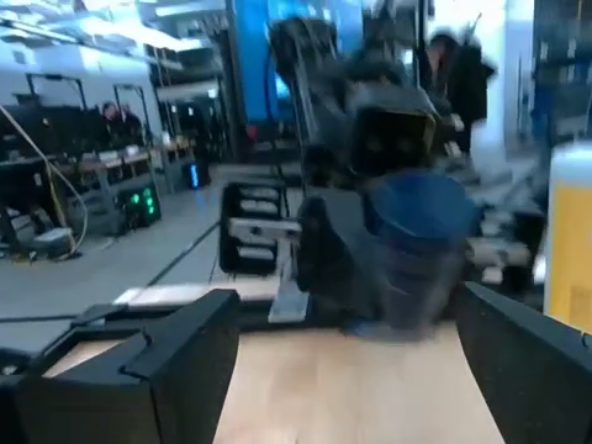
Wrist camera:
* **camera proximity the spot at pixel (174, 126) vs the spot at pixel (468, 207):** spot at pixel (468, 207)
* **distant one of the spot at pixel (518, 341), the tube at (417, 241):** tube at (417, 241)
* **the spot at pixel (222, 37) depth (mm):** 1030
